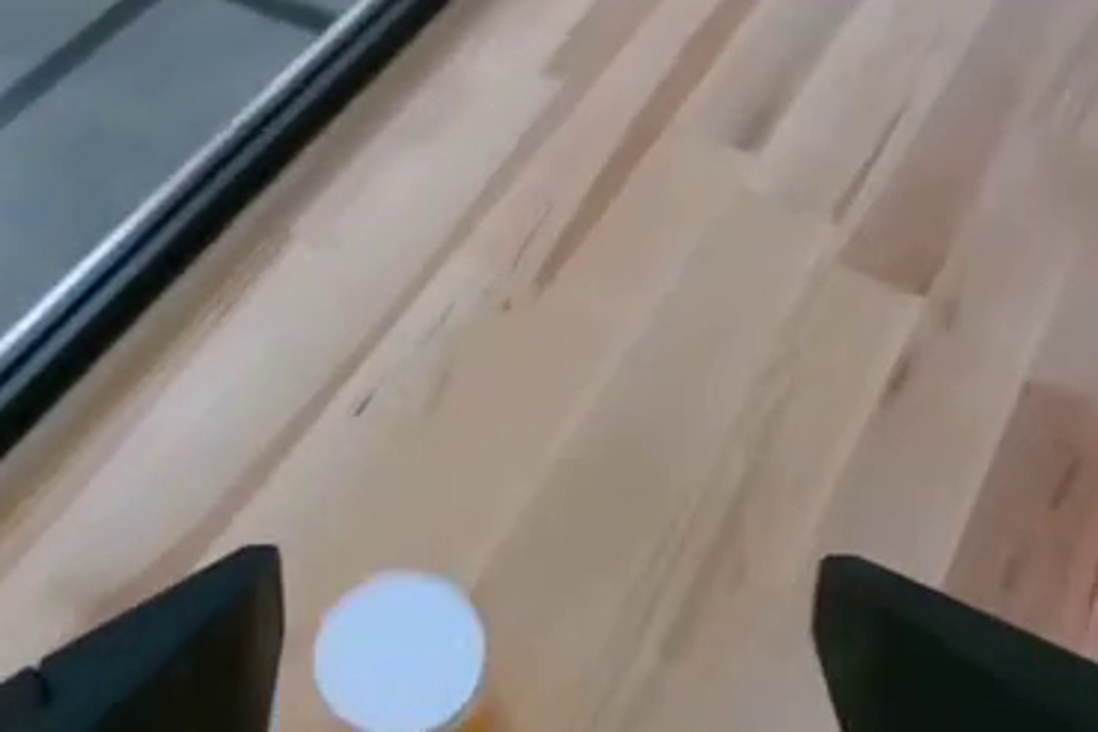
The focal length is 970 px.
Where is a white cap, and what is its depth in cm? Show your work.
Location: (400, 635)
Edges: (316, 656), (483, 656)
Span in the image = 483 - 316 = 167 px
Actual span ≈ 4.3 cm
Distance = focal length · actual span / span in the image = 970 · 4.3 / 167 = 25.0 cm
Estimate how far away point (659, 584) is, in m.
0.326
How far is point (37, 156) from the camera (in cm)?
171.8
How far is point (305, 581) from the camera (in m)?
0.335
